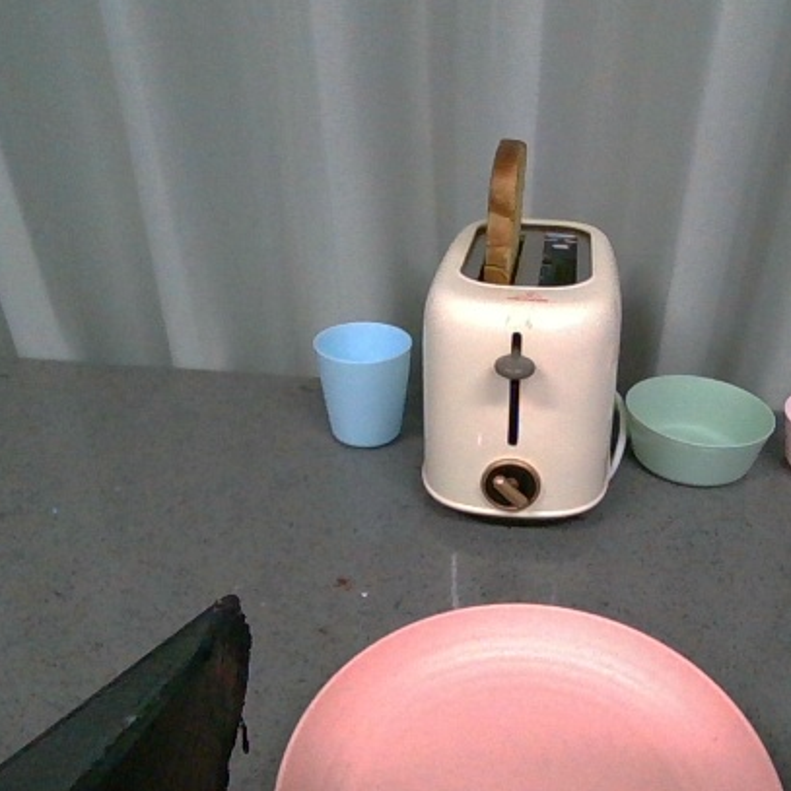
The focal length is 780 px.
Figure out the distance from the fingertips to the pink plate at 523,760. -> 12.6 inches
